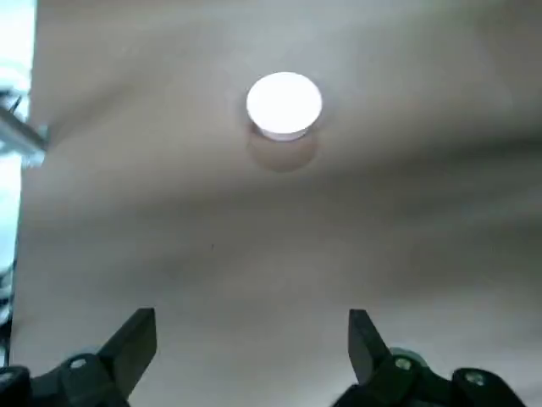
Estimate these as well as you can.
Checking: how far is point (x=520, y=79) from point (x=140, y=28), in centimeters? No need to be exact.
Approximately 74 centimeters
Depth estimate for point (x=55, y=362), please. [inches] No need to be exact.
Approximately 18 inches
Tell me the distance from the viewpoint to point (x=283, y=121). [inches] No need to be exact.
Approximately 21 inches
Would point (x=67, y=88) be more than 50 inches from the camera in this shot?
No
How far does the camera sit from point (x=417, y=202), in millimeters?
Approximately 520 millimeters
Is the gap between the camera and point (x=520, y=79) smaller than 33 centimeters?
No
